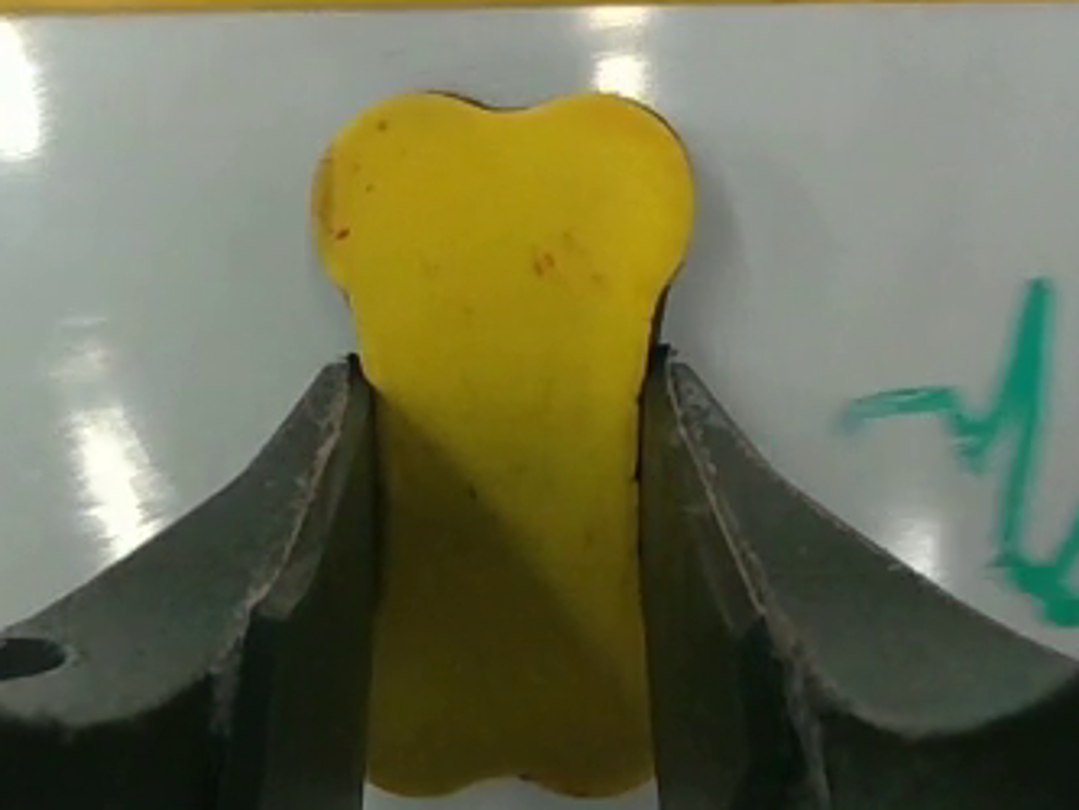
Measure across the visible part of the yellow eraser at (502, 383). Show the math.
Actual size ~ 6.6 cm
Opposite edges: (502, 111), (502, 775)
Size in pixels = 775 - 111 = 664 px
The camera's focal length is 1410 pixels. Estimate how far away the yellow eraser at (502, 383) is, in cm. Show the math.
Distance from the camera = focal length * actual size / size in pixels = 1410 * 6.6 / 664 = 14.0 cm
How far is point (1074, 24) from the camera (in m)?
0.158
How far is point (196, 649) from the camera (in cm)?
7.6
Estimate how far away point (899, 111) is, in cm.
15.8
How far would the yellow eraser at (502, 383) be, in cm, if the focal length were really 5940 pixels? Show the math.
Distance from the camera = focal length * actual size / size in pixels = 5940 * 6.6 / 664 = 59.0 cm
